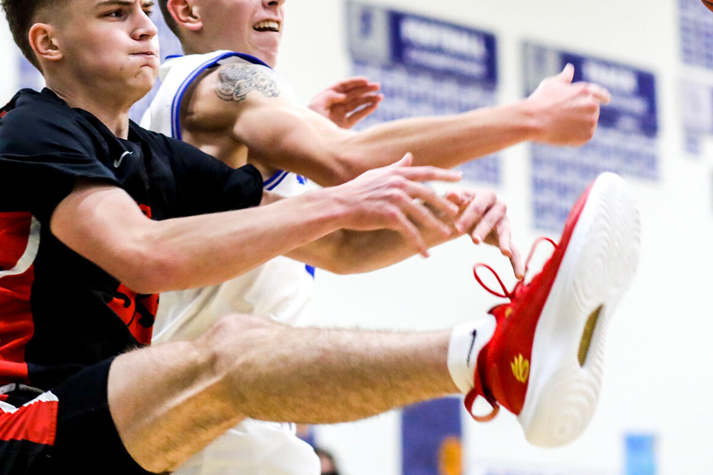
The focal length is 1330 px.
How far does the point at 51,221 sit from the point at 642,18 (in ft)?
41.6

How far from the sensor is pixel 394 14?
12905mm

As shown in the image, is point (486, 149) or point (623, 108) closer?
point (486, 149)

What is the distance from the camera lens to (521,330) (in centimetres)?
285

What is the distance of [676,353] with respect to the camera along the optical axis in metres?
14.6

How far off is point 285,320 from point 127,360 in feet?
3.61

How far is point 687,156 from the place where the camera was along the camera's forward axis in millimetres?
15023

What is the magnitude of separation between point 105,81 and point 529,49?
1080 cm

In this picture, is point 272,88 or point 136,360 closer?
point 136,360

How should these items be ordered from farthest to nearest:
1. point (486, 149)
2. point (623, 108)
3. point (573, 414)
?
1. point (623, 108)
2. point (486, 149)
3. point (573, 414)

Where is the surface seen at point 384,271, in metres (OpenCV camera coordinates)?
(0.26, 0.32, 12.47)

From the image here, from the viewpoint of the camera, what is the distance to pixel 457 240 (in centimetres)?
1291

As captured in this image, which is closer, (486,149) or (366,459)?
(486,149)

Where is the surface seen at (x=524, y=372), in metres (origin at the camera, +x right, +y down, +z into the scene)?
(0.36, 0.29, 2.83)

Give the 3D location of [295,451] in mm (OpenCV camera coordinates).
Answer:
(-181, 640, 4000)

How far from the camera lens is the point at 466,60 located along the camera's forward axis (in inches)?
527

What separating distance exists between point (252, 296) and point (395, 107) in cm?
868

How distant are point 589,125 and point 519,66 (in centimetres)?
1006

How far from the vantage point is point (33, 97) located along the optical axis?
340cm

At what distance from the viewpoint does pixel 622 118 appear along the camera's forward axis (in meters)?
14.5

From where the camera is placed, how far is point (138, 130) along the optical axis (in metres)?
3.76

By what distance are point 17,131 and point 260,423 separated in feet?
3.93

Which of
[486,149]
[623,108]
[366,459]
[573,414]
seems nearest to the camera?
[573,414]
